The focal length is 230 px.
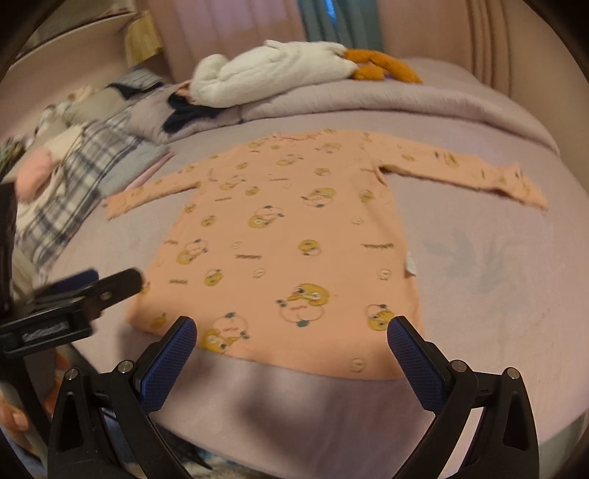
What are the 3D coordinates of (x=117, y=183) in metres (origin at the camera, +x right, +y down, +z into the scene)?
(-0.512, -0.201, 0.489)

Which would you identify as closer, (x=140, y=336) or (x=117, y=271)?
(x=140, y=336)

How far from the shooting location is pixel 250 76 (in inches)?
19.20

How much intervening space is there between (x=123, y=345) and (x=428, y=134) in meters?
0.650

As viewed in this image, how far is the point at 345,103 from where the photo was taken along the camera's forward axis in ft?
1.640

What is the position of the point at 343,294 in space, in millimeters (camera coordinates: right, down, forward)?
(46, 39, 204)

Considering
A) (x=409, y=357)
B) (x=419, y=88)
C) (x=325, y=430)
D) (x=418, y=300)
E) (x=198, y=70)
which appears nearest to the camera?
(x=409, y=357)

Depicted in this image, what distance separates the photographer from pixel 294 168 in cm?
36.5

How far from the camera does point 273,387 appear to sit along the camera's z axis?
16.3cm

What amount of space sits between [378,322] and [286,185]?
0.794 feet

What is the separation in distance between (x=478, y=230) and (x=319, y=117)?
0.477 metres

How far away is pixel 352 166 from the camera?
336 millimetres

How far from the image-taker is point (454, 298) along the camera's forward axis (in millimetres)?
173

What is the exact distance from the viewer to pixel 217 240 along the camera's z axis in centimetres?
29.1

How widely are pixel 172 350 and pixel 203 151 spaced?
0.600m

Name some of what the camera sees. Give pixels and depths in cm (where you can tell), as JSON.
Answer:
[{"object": "peach long-sleeved garment", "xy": [290, 235], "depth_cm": 26.7}, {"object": "plaid blanket", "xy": [74, 184]}]

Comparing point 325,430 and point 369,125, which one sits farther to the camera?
point 369,125

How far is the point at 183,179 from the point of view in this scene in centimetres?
44.3
